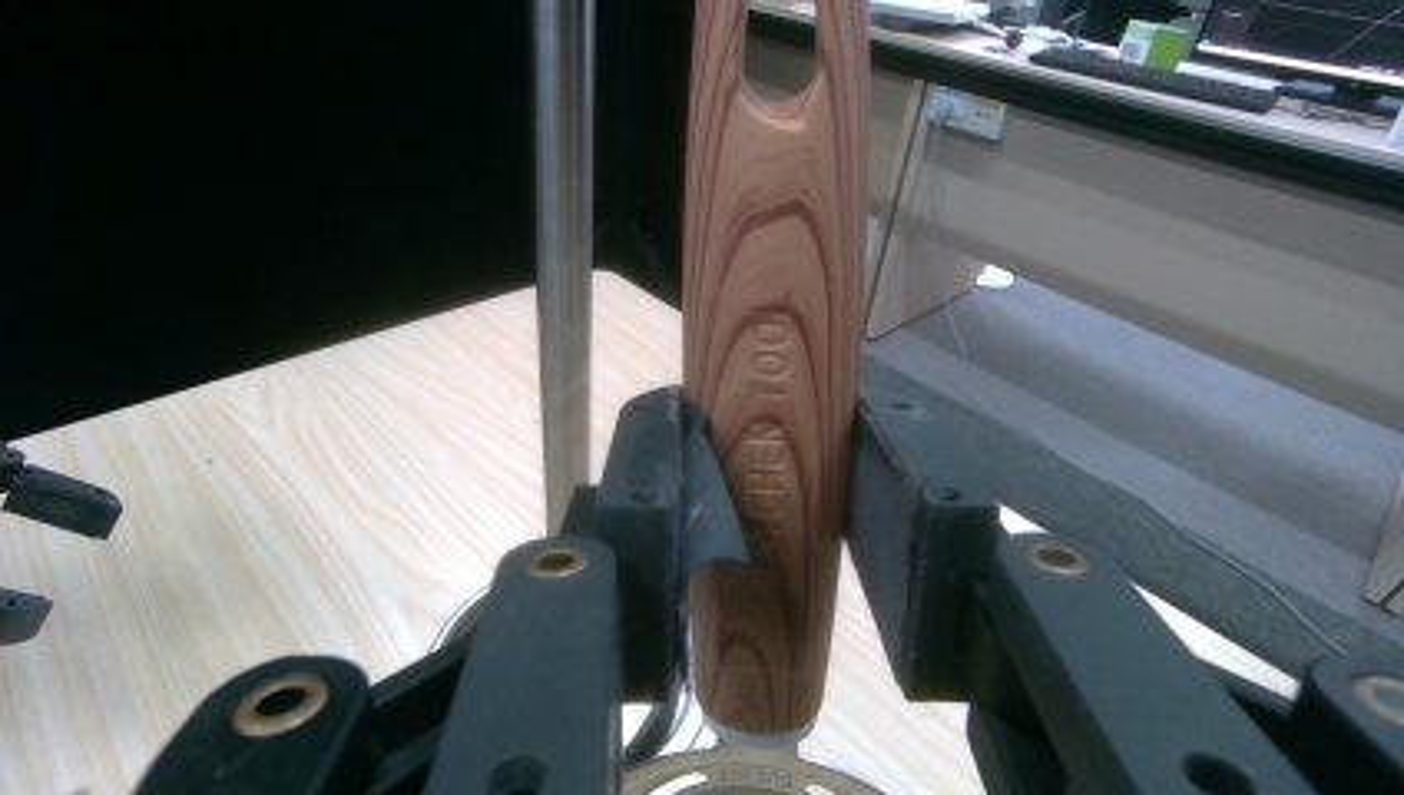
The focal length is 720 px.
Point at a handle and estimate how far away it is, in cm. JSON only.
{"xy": [776, 154], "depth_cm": 8.6}
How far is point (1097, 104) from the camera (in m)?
1.02
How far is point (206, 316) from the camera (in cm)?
87.8
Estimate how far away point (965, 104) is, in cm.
165.1
